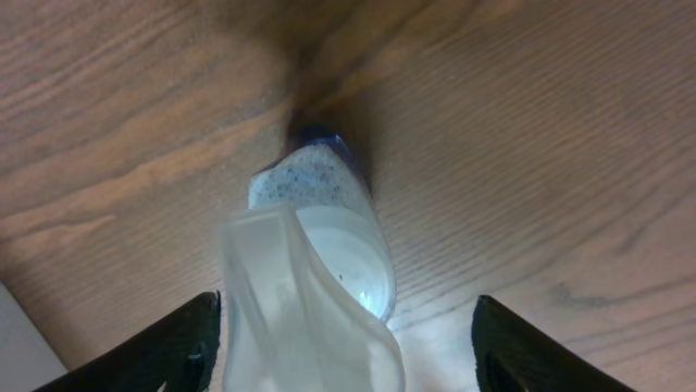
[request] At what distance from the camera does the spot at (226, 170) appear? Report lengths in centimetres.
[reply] 21.9
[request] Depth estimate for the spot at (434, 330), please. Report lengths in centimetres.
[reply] 25.1
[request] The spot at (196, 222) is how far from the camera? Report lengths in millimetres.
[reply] 226
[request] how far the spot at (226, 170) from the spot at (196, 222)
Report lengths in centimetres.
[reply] 4.1
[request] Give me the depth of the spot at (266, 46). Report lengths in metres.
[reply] 0.202
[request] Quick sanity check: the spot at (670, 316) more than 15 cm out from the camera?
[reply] Yes.
